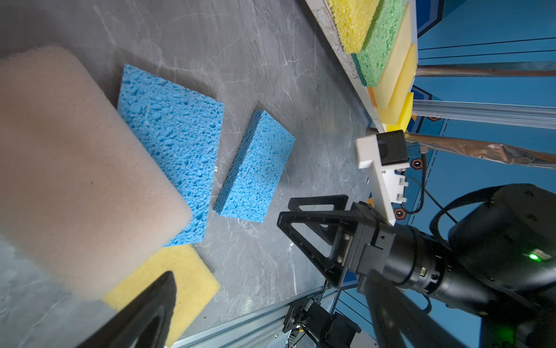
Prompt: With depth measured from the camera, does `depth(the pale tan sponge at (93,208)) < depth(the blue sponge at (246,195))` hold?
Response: yes

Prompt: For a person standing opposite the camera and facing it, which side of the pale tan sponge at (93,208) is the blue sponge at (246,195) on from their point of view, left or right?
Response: left

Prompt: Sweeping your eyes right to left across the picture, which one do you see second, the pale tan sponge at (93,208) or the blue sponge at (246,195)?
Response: the pale tan sponge

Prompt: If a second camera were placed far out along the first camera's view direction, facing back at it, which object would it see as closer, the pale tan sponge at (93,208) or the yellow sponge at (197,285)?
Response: the yellow sponge

